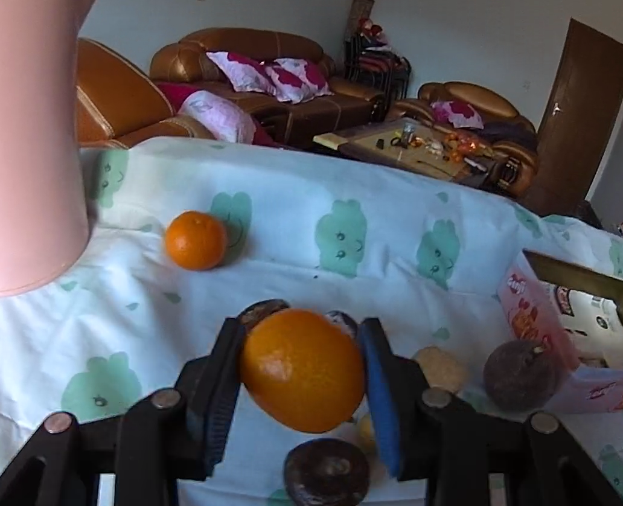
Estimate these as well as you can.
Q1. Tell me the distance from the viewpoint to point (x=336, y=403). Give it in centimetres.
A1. 9.6 centimetres

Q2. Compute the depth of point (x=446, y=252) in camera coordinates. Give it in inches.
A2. 12.7 inches

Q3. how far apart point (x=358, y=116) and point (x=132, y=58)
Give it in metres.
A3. 1.938 metres

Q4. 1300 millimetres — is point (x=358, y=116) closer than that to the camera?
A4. no

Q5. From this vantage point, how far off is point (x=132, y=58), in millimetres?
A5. 2023 millimetres

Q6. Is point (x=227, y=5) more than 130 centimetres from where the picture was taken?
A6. yes

